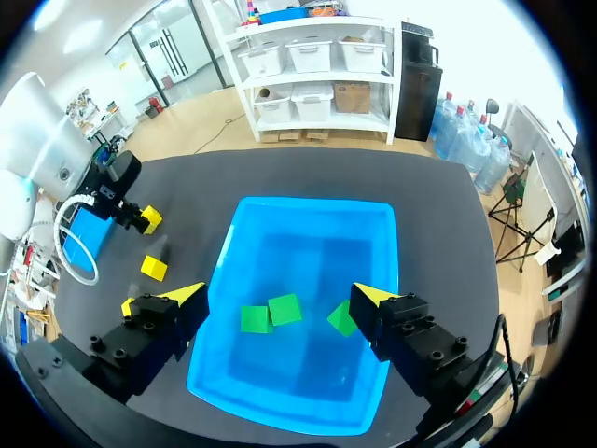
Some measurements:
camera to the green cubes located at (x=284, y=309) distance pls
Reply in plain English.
Looking through the camera, the green cubes located at (x=284, y=309) is about 18.5 cm away.

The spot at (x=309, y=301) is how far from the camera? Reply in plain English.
The spot at (x=309, y=301) has a depth from the camera of 21.5 cm.

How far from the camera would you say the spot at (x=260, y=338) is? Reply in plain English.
The range from the camera to the spot at (x=260, y=338) is 20.1 cm.

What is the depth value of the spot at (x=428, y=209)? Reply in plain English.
The camera is separated from the spot at (x=428, y=209) by 24.4 cm.

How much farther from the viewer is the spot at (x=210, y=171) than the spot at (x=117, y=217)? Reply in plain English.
From the camera, the spot at (x=210, y=171) is more distant than the spot at (x=117, y=217) by 14.9 cm.

